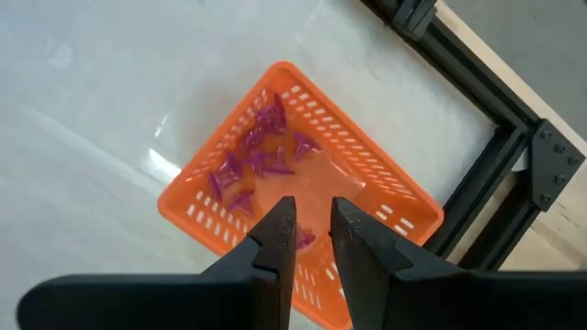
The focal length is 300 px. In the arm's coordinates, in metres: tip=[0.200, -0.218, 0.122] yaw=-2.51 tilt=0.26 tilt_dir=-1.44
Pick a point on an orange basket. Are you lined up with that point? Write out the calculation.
Orange basket: at (293, 184)
Where the gripper would land: (284, 167)
Offset right in the image ≈ 0.008 m
Offset up in the image ≈ -0.015 m
Image right, in the arm's axes = (cos(yaw), sin(yaw)) = (cos(-2.51), sin(-2.51)) = (-0.807, -0.590)
Image up, in the arm's axes = (-sin(yaw), cos(yaw)) = (0.590, -0.807)
Move = offset right × image right + offset up × image up = 0.008 × (-0.807, -0.590) + (-0.015) × (0.590, -0.807) = (-0.015, 0.007) m
Target = tip + move = (0.200, -0.218) + (-0.015, 0.007) = (0.185, -0.211) m
Distance to move = √((-0.015)² + 0.007²) = 0.017 m
Lined up (within 0.02 m)? 0.017 < 0.02, so yes
